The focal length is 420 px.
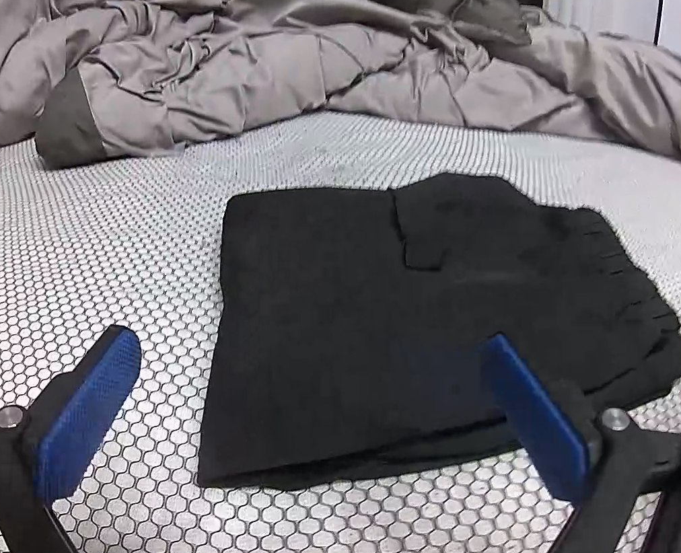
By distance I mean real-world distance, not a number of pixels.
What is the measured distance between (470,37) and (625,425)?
0.978m

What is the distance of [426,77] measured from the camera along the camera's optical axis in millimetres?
772

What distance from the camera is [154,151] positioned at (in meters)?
0.581

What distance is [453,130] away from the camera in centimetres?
74.7

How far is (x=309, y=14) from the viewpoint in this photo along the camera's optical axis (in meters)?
0.776

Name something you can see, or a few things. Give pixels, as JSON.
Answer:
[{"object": "folded black fabric pants", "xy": [412, 325]}, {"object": "white honeycomb-patterned bed", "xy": [8, 272]}]

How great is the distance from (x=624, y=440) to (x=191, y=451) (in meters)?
0.249

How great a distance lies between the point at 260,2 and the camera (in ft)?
2.597

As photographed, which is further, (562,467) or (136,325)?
(136,325)

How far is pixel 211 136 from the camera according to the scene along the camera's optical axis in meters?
0.642

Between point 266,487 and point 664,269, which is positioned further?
point 664,269

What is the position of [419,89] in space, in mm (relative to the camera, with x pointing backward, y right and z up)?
(-767, 165, 372)

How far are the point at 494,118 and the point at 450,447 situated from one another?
0.682 meters

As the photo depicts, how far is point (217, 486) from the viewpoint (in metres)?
0.228

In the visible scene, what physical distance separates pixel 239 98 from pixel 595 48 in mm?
776

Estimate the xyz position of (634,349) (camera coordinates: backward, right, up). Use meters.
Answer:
(-0.277, 0.242, -0.070)

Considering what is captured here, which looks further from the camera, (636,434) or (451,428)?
(451,428)

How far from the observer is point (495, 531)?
21.6 cm
